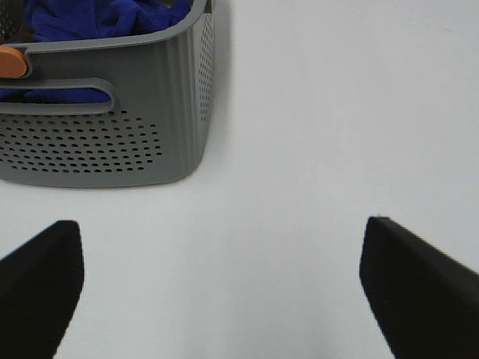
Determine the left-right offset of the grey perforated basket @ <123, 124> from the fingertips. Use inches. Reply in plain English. Best guess: 3.1 in left.
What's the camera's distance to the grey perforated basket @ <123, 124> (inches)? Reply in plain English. 13.7 in.
